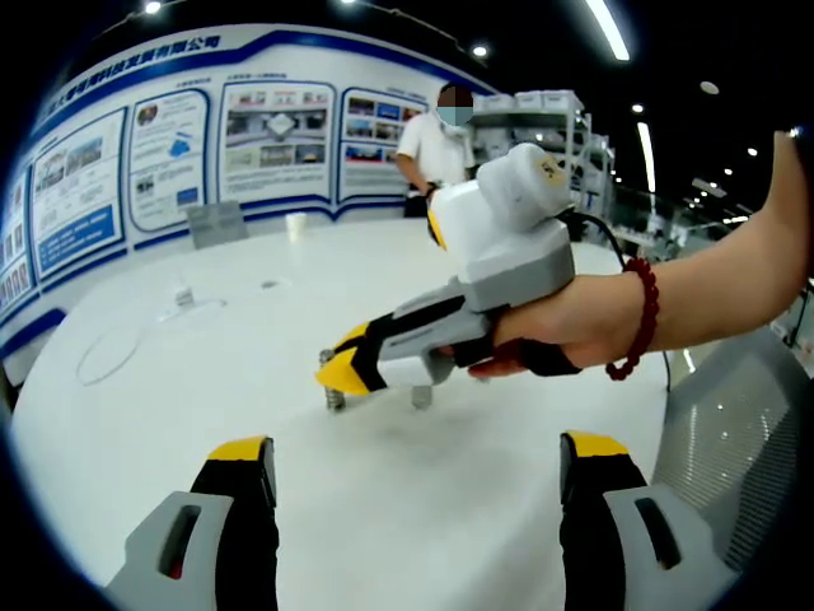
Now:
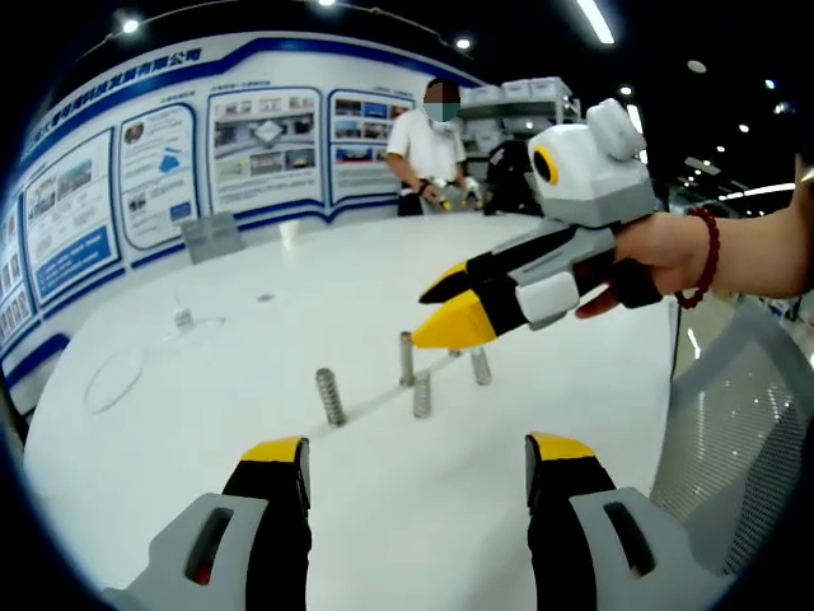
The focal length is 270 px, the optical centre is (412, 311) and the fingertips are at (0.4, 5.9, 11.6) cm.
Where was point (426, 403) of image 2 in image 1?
[426, 394]
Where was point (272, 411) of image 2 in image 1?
[269, 394]
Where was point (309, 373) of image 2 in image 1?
[312, 354]
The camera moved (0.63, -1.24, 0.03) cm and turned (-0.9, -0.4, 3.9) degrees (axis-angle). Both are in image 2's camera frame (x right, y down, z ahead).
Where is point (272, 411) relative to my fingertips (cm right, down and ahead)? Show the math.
Match in image 1: (269, 394)
Lens distortion: too large to triangulate
Depth: about 22.4 cm
Right of the camera: about -13.6 cm
Down from the camera: about 9.7 cm
Offset = (right, down, depth) - fingertips = (-13.6, 9.7, 22.4) - (0.4, 5.9, 11.6) = (-14.0, 3.8, 10.8) cm
Between the fingers? no
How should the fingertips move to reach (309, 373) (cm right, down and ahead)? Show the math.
Match in image 1: (312, 354)
Lens distortion: too large to triangulate
Depth: about 27.8 cm
Right of the camera: about -11.4 cm
Down from the camera: about 6.8 cm
Offset = (right, down, depth) - fingertips = (-11.4, 6.8, 27.8) - (0.4, 5.9, 11.6) = (-11.8, 0.9, 16.2) cm
Between the fingers? no
